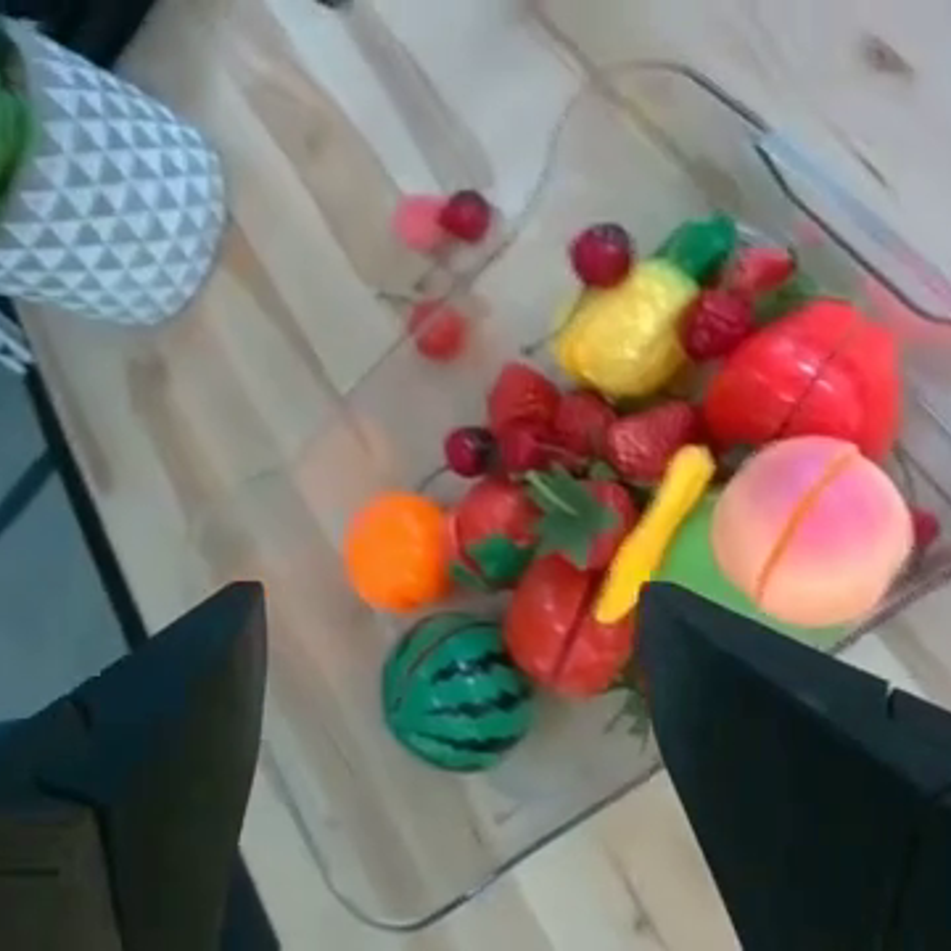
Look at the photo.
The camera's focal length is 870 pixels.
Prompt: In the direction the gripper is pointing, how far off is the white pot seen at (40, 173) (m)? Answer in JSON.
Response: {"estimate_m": 0.328}

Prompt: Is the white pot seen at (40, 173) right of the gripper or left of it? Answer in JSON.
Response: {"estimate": "left"}

